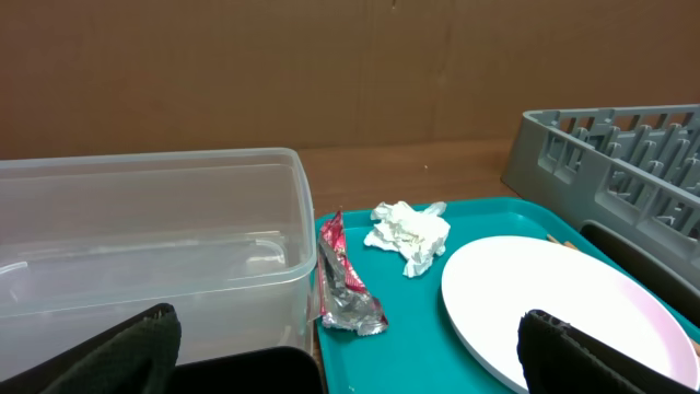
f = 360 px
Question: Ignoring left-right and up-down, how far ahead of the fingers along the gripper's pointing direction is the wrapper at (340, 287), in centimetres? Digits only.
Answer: 16.6

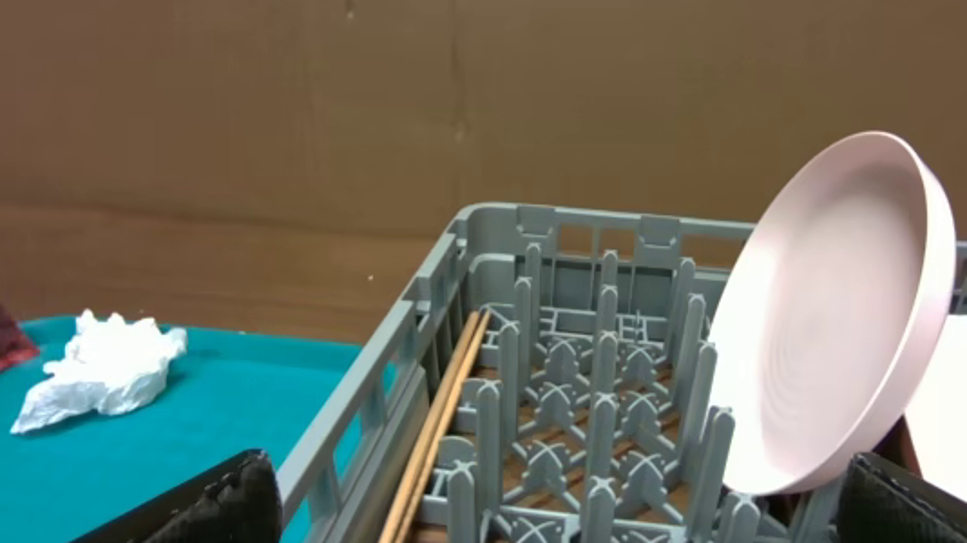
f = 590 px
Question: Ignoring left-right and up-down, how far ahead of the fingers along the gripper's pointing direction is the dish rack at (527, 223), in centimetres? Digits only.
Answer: 34.9

